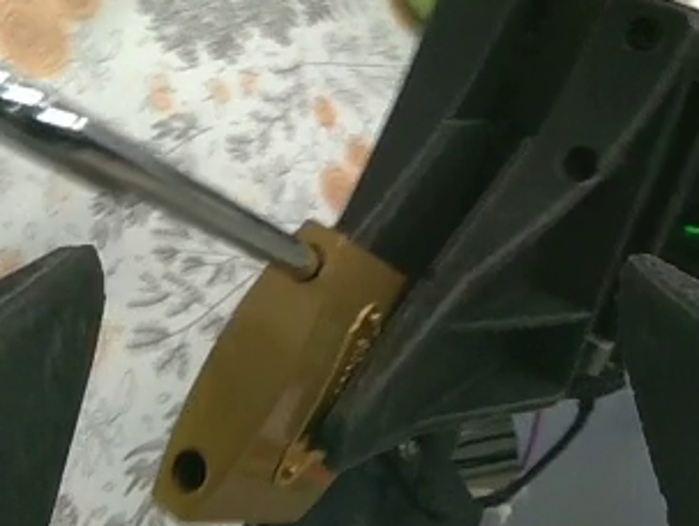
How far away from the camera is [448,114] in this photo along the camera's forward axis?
0.207 meters

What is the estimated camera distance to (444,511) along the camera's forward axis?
53.3 centimetres

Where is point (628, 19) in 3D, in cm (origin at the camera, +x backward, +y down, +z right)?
(-19.7, -5.4, 6.3)

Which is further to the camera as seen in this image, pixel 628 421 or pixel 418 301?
pixel 628 421

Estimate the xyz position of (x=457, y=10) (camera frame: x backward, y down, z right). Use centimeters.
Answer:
(-21.5, -6.1, 2.6)

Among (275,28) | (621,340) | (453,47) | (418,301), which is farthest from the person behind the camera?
(275,28)

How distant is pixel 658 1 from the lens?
196 mm

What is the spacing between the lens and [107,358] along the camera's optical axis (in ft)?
1.280

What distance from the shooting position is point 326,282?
16.2 cm

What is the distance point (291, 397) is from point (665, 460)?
0.065 m

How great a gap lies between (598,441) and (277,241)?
2.080 feet

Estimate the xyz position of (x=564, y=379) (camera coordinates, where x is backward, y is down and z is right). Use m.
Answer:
(-0.224, 0.028, 0.053)

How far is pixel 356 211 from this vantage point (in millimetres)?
199

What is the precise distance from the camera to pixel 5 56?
1.288 feet

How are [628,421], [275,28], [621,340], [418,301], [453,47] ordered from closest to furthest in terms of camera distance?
[621,340], [418,301], [453,47], [275,28], [628,421]

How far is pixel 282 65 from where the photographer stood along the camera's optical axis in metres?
0.553

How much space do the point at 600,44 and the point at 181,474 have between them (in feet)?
0.413

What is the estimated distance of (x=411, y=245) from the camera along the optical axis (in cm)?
20.5

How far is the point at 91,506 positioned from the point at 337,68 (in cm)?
34.2

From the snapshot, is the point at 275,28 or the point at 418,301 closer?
the point at 418,301

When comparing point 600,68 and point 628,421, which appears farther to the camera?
point 628,421

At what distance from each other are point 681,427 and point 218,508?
82 millimetres

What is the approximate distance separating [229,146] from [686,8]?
0.330 meters
